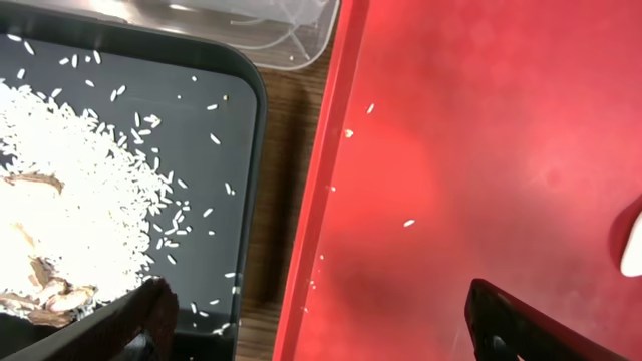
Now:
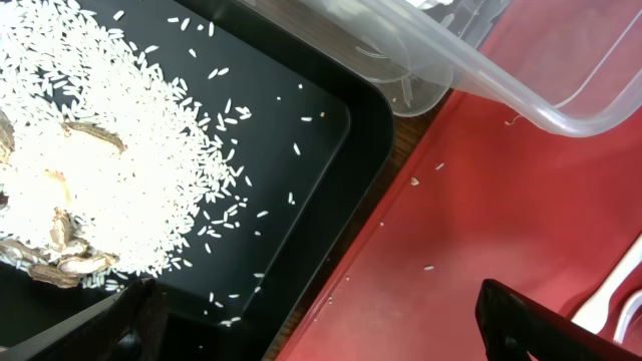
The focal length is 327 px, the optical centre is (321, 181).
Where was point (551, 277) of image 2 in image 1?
[571, 195]
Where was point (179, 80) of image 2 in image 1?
[88, 111]
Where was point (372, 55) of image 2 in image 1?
[249, 23]
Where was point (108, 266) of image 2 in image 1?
[91, 298]
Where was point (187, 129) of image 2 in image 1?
[110, 153]
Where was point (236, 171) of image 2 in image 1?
[167, 178]
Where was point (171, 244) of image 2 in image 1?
[137, 264]
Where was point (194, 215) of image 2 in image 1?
[146, 230]
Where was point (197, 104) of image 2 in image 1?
[110, 127]
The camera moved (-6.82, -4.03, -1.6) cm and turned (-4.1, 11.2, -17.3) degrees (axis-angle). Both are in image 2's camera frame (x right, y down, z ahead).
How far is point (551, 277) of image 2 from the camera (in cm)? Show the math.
Same point in image 1: (571, 195)
Lens distortion: small
Without the rotation = (571, 195) rotated by (4.1, -11.2, 17.3) degrees = (472, 228)
Shift in x = 472 - 551 = -79 px
Pixels from centre = 472 - 321 = 151 px
Depth = (focal length · move right - pixels from centre · move ahead) / shift = (327 · (-6.82) - 151 · (-1.6)) / (-79) = (-2230.14 - (-241.6)) / (-79) = -1988.54 / (-79) = 25.2 cm
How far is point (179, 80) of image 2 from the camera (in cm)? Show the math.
Same point in image 1: (88, 111)
Lens distortion: small
Without the rotation = (88, 111) rotated by (4.1, -11.2, 17.3) degrees = (11, -20)
Shift in x = 11 - 179 = -168 px
Pixels from centre = 11 - 321 = -310 px
Depth = (focal length · move right - pixels from centre · move ahead) / shift = (327 · (-6.82) - (-310) · (-1.6)) / (-168) = (-2230.14 - 496) / (-168) = -2726.14 / (-168) = 16.2 cm
